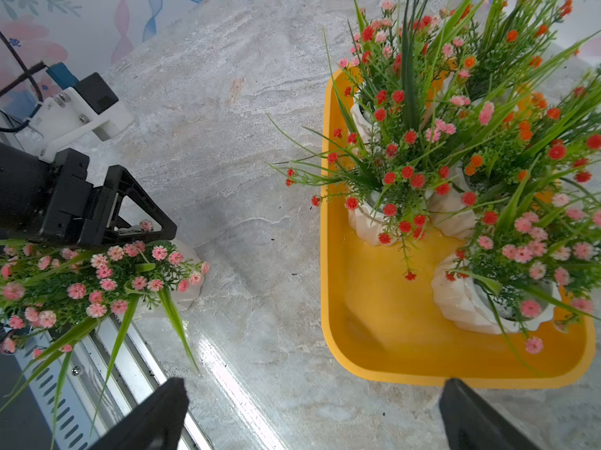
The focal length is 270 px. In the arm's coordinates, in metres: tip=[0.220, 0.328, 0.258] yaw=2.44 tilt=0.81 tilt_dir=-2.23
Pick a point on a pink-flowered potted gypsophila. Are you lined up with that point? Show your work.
Pink-flowered potted gypsophila: pixel (54, 289)
Spot straight below the gripper: (326, 358)
Gap right in the picture ≈ -0.203 m
Gap up in the picture ≈ 0.048 m
Picture right, in the arm's axes = (cos(yaw), sin(yaw)) = (cos(2.44), sin(2.44)) = (-0.764, 0.645)
Picture up, in the arm's axes = (-sin(yaw), cos(yaw)) = (-0.645, -0.764)
Move = gap right * picture right + gap up * picture up = -0.203 * (-0.764, 0.645) + 0.048 * (-0.645, -0.764) = (0.124, -0.168) m
New position = tip + move = (0.220, 0.328) + (0.124, -0.168) = (0.344, 0.160) m
Length of the move = sqrt(0.124^2 + (-0.168)^2) = 0.209 m
Lined up (within 0.02 m)? 0.209 >= 0.02, so no
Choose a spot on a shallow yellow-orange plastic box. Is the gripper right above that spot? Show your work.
Shallow yellow-orange plastic box: pixel (391, 338)
Spot straight below the gripper: (326, 358)
Gap right in the picture ≈ 0.078 m
Gap up in the picture ≈ 0.023 m
Picture right, in the arm's axes = (cos(yaw), sin(yaw)) = (cos(2.44), sin(2.44)) = (-0.764, 0.645)
Picture up, in the arm's axes = (-sin(yaw), cos(yaw)) = (-0.645, -0.764)
Move = gap right * picture right + gap up * picture up = 0.078 * (-0.764, 0.645) + 0.023 * (-0.645, -0.764) = (-0.074, 0.033) m
New position = tip + move = (0.220, 0.328) + (-0.074, 0.033) = (0.146, 0.361) m
Length of the move = sqrt((-0.074)^2 + 0.033^2) = 0.081 m
Lined up (within 0.02 m)? 0.081 >= 0.02, so no
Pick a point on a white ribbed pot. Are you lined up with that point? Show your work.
White ribbed pot: pixel (463, 307)
Spot straight below the gripper: (326, 358)
Gap right in the picture ≈ 0.140 m
Gap up in the picture ≈ 0.049 m
Picture right, in the arm's axes = (cos(yaw), sin(yaw)) = (cos(2.44), sin(2.44)) = (-0.764, 0.645)
Picture up, in the arm's axes = (-sin(yaw), cos(yaw)) = (-0.645, -0.764)
Move = gap right * picture right + gap up * picture up = 0.140 * (-0.764, 0.645) + 0.049 * (-0.645, -0.764) = (-0.139, 0.053) m
New position = tip + move = (0.220, 0.328) + (-0.139, 0.053) = (0.081, 0.381) m
Length of the move = sqrt((-0.139)^2 + 0.053^2) = 0.149 m
Lined up (within 0.02 m)? 0.149 >= 0.02, so no
